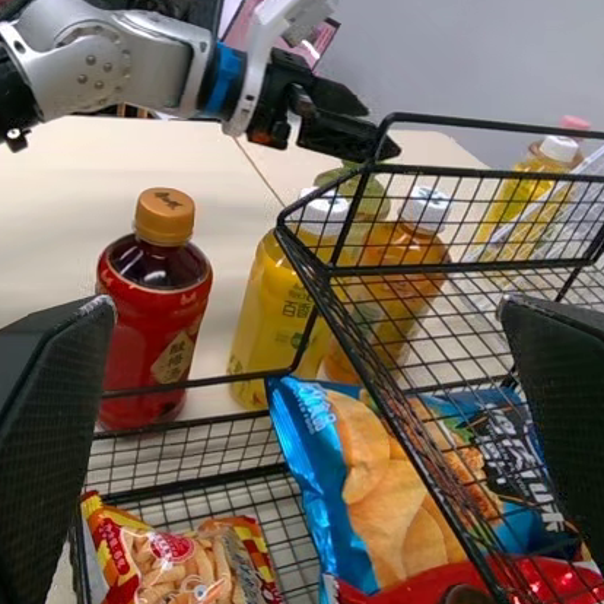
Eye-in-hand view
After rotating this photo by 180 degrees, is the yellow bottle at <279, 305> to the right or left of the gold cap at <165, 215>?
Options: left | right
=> left
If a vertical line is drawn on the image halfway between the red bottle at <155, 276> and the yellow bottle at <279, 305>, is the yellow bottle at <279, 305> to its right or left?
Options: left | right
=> right
